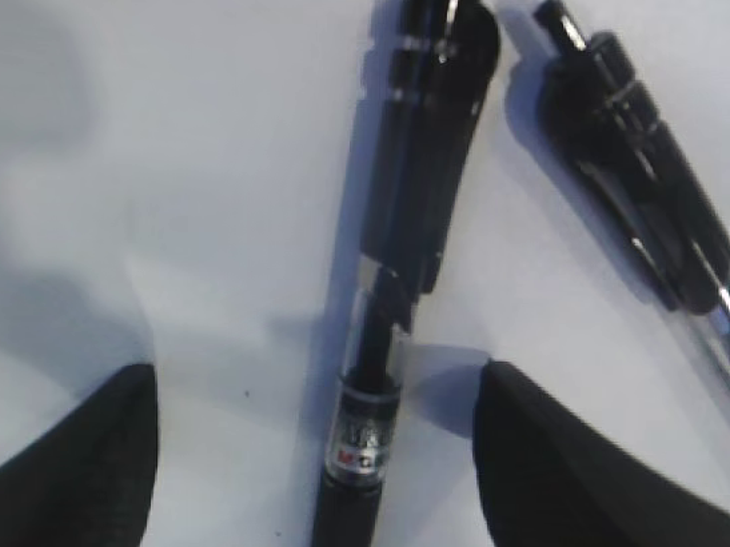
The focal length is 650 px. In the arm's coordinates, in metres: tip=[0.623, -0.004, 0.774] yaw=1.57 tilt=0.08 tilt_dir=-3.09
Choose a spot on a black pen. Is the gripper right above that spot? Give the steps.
Black pen: pixel (598, 112)
Where the gripper would land: (315, 409)
Gap right in the image ≈ 0.042 m
Gap up in the image ≈ 0.055 m
Image right, in the arm's axes = (cos(yaw), sin(yaw)) = (cos(1.57), sin(1.57)) = (0.001, 1.000)
Image up, in the arm's axes = (-sin(yaw), cos(yaw)) = (-1.000, 0.001)
Move = gap right · image right + gap up · image up = 0.042 · (0.001, 1.000) + 0.055 · (-1.000, 0.001) = (-0.055, 0.042) m
Target = tip + move = (0.623, -0.004) + (-0.055, 0.042) = (0.568, 0.038) m
Distance to move = √((-0.055)² + 0.042²) = 0.069 m
Lined up (within 0.02 m)? 0.069 ≥ 0.02, so no
